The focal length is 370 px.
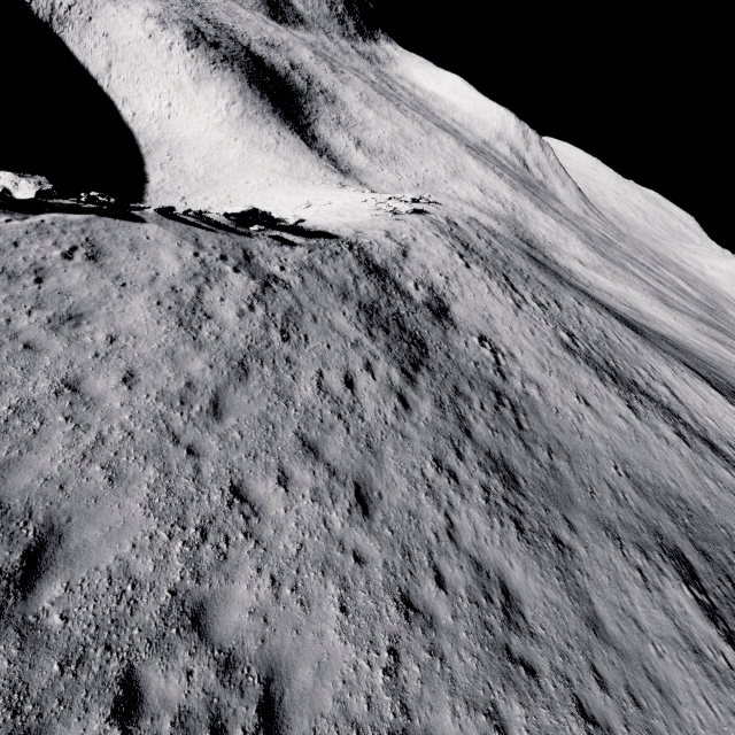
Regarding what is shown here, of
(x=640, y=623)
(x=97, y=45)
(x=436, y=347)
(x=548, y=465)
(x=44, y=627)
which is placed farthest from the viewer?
(x=97, y=45)

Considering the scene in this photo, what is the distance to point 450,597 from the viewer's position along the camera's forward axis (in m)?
7.94

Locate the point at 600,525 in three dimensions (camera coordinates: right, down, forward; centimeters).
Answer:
(772, 524, 1220)

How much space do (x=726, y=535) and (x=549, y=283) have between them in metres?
24.7

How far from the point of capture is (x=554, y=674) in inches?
303

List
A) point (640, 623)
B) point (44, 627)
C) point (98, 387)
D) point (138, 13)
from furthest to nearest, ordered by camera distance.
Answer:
1. point (138, 13)
2. point (640, 623)
3. point (98, 387)
4. point (44, 627)

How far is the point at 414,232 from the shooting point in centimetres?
2773

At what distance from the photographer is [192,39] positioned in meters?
69.1

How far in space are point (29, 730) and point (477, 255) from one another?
31759mm

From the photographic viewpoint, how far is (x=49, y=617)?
5.10 metres

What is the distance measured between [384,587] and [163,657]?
391 cm

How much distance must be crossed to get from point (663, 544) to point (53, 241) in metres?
21.8

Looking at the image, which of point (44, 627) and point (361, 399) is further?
point (361, 399)

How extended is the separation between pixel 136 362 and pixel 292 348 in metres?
4.26

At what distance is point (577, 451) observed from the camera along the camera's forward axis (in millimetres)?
14961

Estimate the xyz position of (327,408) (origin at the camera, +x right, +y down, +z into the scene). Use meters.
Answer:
(-1.13, 1.16, 10.45)

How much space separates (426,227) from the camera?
99.1ft

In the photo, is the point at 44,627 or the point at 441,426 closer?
the point at 44,627

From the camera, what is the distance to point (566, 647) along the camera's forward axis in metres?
8.30

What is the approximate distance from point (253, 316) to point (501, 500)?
953 centimetres

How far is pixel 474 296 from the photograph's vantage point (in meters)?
22.7

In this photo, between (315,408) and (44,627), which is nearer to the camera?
(44,627)

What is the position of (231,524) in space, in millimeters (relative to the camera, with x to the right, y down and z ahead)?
(-2610, 3006, 7047)
